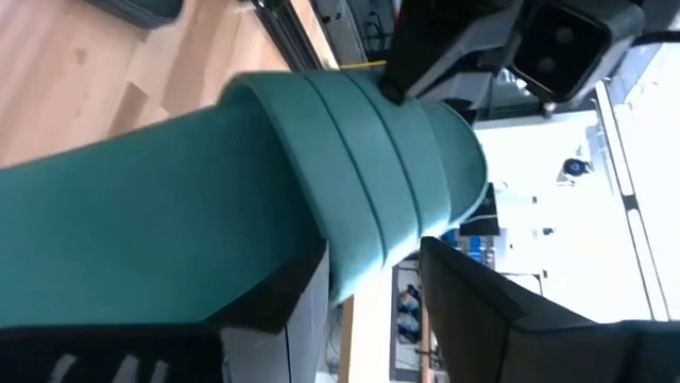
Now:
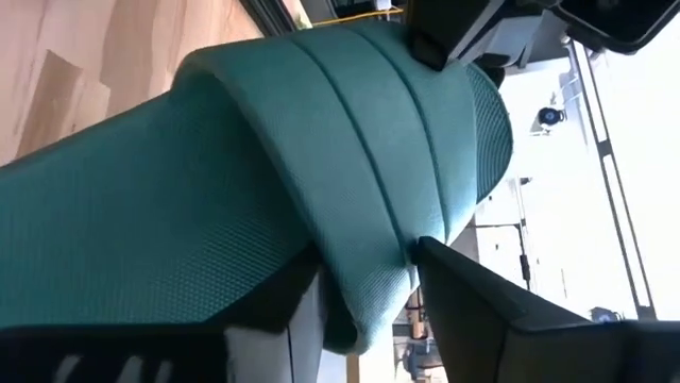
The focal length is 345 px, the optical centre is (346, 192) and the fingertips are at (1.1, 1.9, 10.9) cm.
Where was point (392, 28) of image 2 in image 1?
[371, 74]
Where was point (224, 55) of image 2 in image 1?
[258, 80]
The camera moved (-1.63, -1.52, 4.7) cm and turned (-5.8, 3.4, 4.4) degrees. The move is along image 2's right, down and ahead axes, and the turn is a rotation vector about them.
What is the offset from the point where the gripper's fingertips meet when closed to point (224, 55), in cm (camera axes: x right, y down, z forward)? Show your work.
Same point in image 1: (258, 80)
Lens distortion: small
Without the rotation = (258, 80) rotated by (5.8, -3.4, -4.4) degrees = (222, 46)
Parallax in y = 46 - 55 = -9 px, too small to triangulate
Depth ≈ 9.0 cm
Right of the camera = (x - centre x) * depth / focal length = (224 - 346) * 9.0 / 345 = -3.2 cm
Down from the camera = (y - centre y) * depth / focal length = (55 - 192) * 9.0 / 345 = -3.6 cm
From the fingertips = (right, down, depth) - fingertips = (-3.2, -3.6, 9.0) - (1.1, 1.9, 10.9) = (-4.3, -5.5, -1.9) cm
Is that point where the fingertips would close? no
